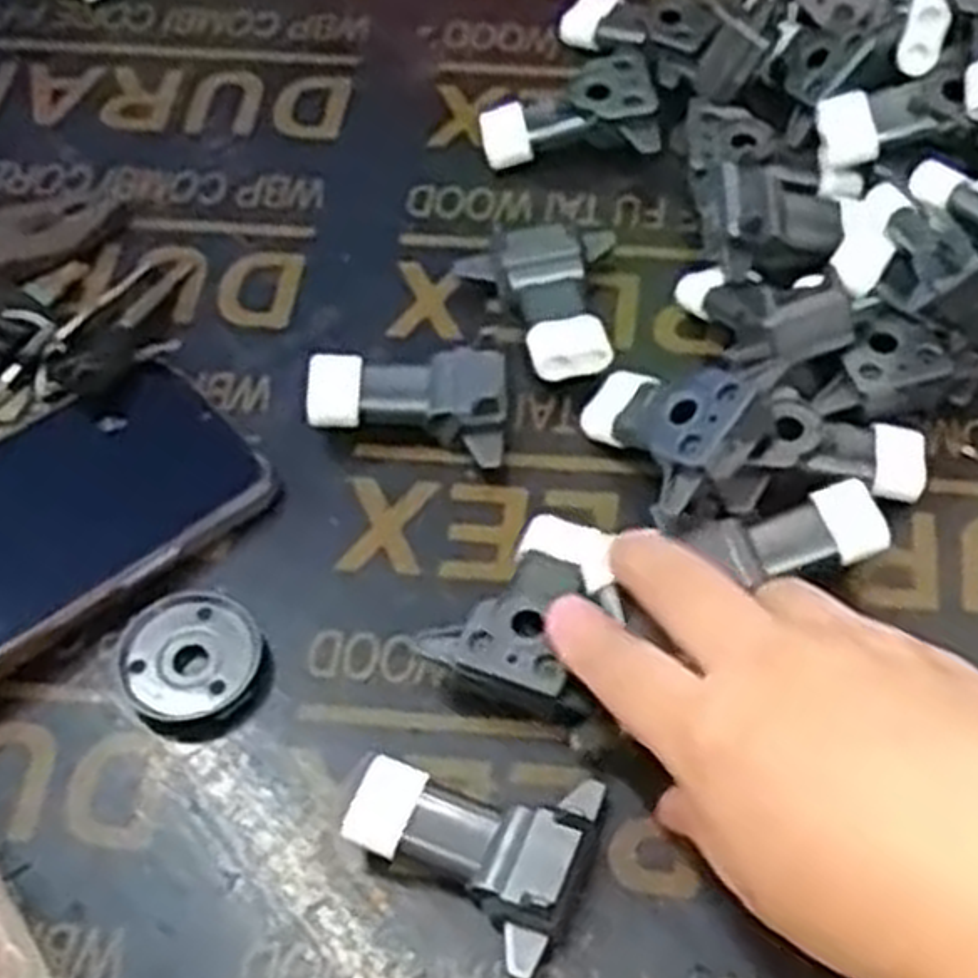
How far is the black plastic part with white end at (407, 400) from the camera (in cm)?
44.7
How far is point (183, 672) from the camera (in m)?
0.400
